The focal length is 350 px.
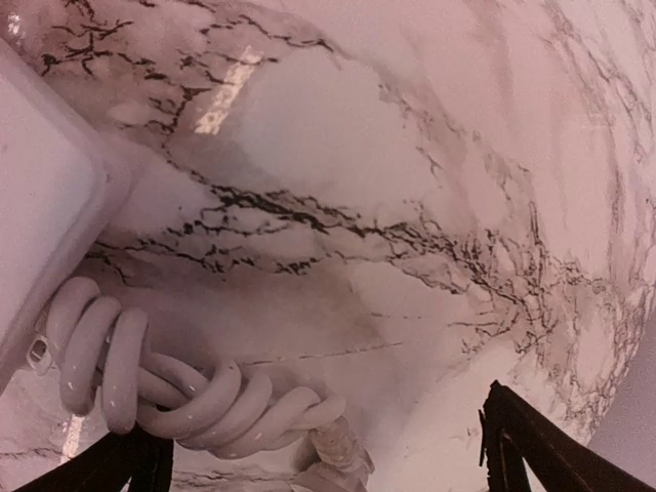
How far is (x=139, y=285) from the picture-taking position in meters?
0.086

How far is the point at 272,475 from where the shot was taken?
113 millimetres

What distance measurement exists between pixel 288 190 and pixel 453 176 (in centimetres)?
5.9

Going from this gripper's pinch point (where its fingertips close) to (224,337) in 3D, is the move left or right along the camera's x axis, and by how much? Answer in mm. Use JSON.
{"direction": "left", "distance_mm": 28}

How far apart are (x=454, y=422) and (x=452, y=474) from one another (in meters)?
0.044

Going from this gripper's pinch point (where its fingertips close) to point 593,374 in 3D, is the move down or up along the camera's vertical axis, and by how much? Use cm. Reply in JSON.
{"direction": "down", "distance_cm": 5.1}

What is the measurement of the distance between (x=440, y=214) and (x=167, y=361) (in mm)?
96

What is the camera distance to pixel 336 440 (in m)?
0.110

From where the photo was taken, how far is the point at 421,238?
0.377 feet

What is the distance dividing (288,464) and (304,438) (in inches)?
0.57

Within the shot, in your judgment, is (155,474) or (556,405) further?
(556,405)

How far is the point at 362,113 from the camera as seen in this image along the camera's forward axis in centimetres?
9.9

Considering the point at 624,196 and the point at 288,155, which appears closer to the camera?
the point at 288,155

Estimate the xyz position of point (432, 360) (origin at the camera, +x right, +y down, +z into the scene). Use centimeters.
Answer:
(4.4, 4.5, 12.8)

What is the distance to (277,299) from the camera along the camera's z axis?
0.101 m

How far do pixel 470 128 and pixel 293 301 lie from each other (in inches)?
3.37

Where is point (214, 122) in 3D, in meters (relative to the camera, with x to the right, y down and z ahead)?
(-0.027, -0.031, 0.085)

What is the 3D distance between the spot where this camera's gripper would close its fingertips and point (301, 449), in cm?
3.3

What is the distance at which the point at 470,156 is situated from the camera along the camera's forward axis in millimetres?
117

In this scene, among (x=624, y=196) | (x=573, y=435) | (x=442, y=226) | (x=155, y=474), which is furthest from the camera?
(x=573, y=435)

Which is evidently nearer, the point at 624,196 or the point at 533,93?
the point at 533,93

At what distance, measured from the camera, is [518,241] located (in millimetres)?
135

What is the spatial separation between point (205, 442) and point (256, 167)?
0.246ft

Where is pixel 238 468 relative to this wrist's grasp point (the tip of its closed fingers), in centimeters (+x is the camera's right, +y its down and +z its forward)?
(-3.0, 2.9, 1.4)

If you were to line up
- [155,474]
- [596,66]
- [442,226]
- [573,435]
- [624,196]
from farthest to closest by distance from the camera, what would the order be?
1. [573,435]
2. [624,196]
3. [596,66]
4. [442,226]
5. [155,474]

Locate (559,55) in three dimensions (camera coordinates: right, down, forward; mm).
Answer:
(117, -92, 129)

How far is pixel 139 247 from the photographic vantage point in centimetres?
8.4
